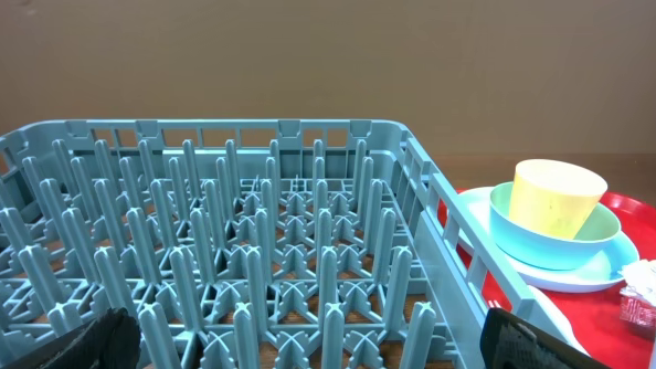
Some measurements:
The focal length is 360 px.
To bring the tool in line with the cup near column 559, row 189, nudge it right.
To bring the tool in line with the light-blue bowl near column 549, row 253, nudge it right.
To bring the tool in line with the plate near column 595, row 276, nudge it right.
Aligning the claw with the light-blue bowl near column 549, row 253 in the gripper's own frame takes 9.1 inches right and 5.0 inches down.
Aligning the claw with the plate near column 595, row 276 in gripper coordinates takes 10.9 inches right and 5.8 inches down.
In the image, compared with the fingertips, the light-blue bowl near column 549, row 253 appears higher.
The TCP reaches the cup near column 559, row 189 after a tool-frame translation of 9.2 inches right, 2.6 inches down and 9.1 inches forward.
